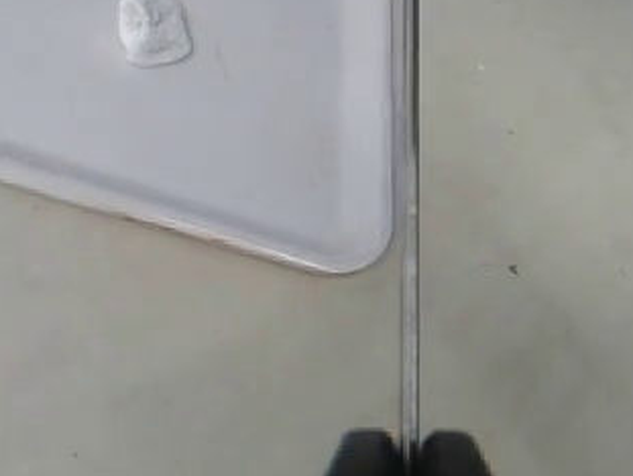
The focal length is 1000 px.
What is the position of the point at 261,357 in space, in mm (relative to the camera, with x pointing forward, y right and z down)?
(327, -18, 39)

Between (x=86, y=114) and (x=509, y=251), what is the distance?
0.602 ft

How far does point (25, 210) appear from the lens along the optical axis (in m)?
0.304

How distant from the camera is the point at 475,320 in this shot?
0.388 meters

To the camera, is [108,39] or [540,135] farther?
[540,135]

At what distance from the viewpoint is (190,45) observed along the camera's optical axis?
0.363 metres

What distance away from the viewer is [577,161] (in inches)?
18.53

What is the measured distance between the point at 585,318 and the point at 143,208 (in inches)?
8.11

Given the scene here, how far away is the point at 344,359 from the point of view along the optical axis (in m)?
0.345

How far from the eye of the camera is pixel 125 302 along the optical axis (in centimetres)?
30.9

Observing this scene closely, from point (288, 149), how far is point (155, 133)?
52 mm

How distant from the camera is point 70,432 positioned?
284 mm

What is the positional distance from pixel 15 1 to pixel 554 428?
0.812ft

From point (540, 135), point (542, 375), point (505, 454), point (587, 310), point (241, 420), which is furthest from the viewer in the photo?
point (540, 135)

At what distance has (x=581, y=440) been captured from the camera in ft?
1.288

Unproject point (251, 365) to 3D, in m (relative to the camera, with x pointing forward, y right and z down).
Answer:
(0.323, -0.021, 0.041)

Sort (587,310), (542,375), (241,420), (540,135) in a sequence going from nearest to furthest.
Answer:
(241,420) < (542,375) < (587,310) < (540,135)

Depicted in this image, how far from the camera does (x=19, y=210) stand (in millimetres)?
303

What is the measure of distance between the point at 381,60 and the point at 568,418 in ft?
0.537

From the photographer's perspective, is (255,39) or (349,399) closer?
(349,399)

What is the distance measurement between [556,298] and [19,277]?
22.5 centimetres

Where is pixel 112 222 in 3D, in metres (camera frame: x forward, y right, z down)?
(0.318, -0.063, -0.005)

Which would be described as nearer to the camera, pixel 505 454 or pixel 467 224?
pixel 505 454
